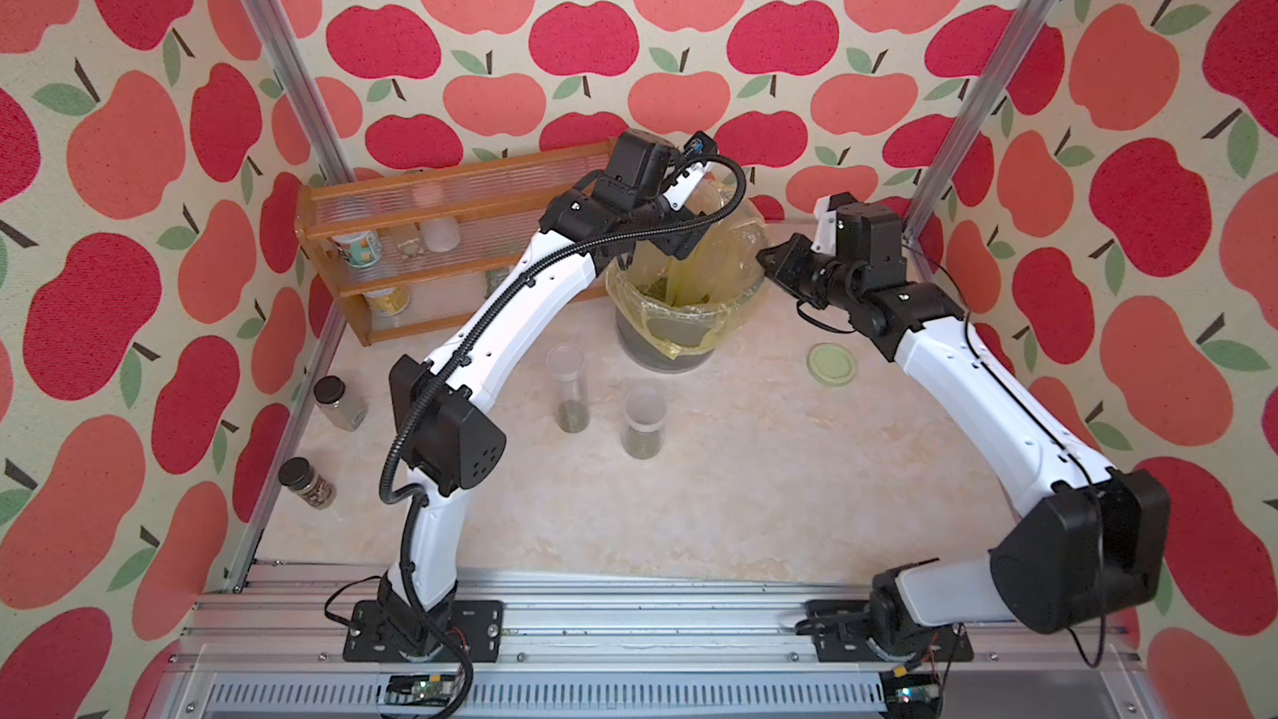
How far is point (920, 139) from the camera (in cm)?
110.2
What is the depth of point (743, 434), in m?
0.94
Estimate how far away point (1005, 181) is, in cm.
100.1
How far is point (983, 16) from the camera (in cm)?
92.7
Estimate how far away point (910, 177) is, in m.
1.18
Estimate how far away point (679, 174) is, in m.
0.69
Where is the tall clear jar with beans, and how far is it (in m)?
(574, 410), 0.932 m
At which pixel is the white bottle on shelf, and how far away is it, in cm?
(443, 234), 96.8 cm
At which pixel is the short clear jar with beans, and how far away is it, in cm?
(648, 406), 83.3 cm
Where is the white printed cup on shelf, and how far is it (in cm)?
(360, 250), 93.0 cm
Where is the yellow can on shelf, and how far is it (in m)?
(391, 302), 1.039 m
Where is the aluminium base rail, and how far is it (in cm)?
(636, 655), 74.2 cm
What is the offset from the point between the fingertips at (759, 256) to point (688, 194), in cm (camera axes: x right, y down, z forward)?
-11.9, -7.2, -12.2
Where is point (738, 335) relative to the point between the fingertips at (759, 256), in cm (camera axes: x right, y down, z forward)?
2.3, 13.7, 22.8
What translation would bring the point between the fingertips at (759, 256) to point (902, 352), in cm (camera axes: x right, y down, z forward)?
7.1, 10.4, -26.2
